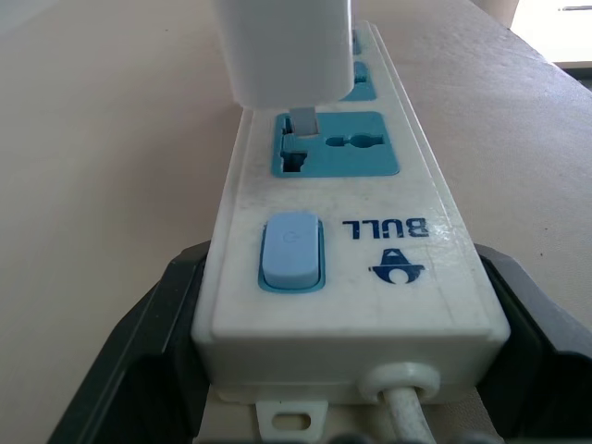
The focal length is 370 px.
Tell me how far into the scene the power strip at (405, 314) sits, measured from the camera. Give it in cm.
~6.6 cm
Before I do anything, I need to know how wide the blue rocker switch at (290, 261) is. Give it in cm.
~1.1 cm
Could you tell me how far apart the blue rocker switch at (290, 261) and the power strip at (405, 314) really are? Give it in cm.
~2.3 cm
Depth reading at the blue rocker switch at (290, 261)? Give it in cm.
~7.1 cm
